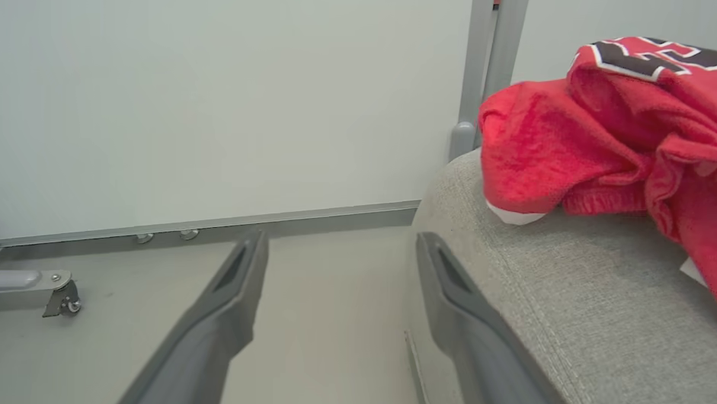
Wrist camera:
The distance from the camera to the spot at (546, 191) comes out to 242 millimetres.
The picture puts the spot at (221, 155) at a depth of 637 millimetres.
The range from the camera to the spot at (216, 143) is 622 millimetres.
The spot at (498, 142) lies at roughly 253 millimetres from the camera.
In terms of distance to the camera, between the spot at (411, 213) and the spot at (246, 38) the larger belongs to the spot at (411, 213).
